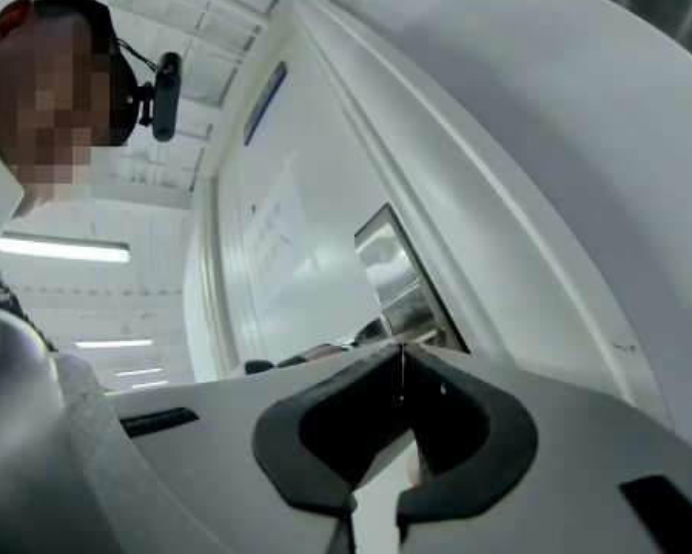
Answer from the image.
How far is the point at x=193, y=207 away from the lock plate at x=392, y=273?

63.0 in

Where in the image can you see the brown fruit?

brown fruit not found

How much more distant from the viewpoint is the point at x=319, y=176 than the point at x=561, y=150?

10.5 in

